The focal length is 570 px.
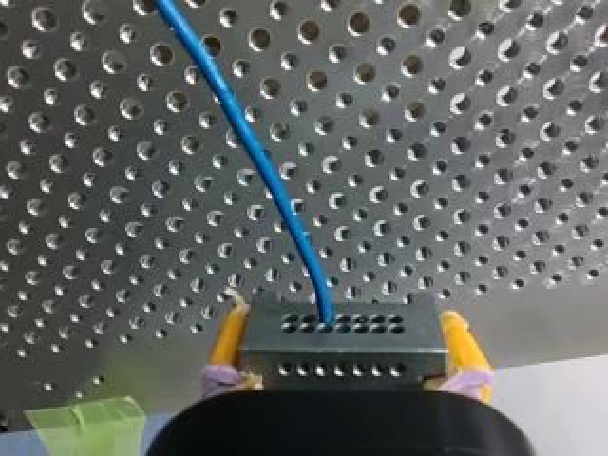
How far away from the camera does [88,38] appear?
235 millimetres

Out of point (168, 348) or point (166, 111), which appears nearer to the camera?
point (166, 111)

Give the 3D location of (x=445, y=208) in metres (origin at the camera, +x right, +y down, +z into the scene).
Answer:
(0.070, -0.010, 0.280)

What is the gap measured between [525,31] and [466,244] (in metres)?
0.109

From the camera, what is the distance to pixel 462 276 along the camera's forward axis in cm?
30.8

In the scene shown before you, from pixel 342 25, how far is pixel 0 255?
202mm

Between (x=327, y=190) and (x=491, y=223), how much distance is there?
0.085m

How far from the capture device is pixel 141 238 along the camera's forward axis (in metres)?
0.290

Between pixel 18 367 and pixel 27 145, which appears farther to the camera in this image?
pixel 18 367

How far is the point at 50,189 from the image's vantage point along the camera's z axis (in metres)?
0.275

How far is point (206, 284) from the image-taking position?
0.307 meters

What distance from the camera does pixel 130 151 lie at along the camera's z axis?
0.861 ft

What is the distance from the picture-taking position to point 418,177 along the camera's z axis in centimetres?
27.0

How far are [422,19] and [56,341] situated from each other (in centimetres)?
25.8

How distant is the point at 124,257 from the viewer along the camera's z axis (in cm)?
29.6

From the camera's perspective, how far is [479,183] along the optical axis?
0.272 metres

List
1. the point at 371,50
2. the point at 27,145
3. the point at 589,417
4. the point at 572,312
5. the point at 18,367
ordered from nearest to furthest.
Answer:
1. the point at 371,50
2. the point at 27,145
3. the point at 572,312
4. the point at 18,367
5. the point at 589,417

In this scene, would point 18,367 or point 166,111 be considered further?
point 18,367

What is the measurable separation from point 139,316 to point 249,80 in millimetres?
150

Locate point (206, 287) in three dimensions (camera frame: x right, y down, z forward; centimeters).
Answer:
(-5.2, 3.2, 30.9)

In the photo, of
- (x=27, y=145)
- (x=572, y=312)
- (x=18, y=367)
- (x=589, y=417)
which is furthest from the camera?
(x=589, y=417)

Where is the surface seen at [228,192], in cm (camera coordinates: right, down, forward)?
(-3.6, -1.7, 27.5)

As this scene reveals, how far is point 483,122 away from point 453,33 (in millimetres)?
45
